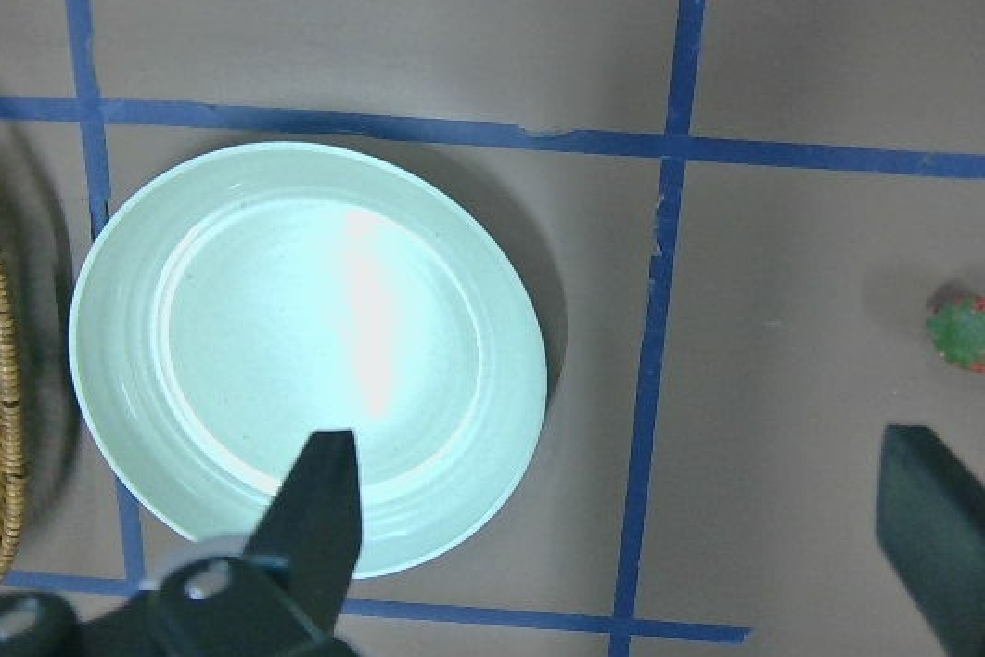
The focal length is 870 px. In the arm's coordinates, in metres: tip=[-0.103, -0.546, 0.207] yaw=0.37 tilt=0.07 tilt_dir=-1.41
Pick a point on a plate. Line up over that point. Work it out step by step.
Plate: at (282, 290)
Spot straight below the gripper: (600, 198)
Gap right in the image: about -0.134 m
Gap up in the image: about -0.037 m
Image right, in the arm's axes = (cos(yaw), sin(yaw)) = (cos(0.37), sin(0.37)) = (0.932, 0.362)
Image up, in the arm's axes = (-sin(yaw), cos(yaw)) = (-0.362, 0.932)
Move = gap right * image right + gap up * image up = -0.134 * (0.932, 0.362) + (-0.037) * (-0.362, 0.932) = (-0.111, -0.083) m
Goal = tip + move = (-0.103, -0.546) + (-0.111, -0.083) = (-0.214, -0.629) m
Length of the move = sqrt((-0.111)^2 + (-0.083)^2) = 0.139 m
Already lined up (within 0.02 m)? 0.139 >= 0.02, so no
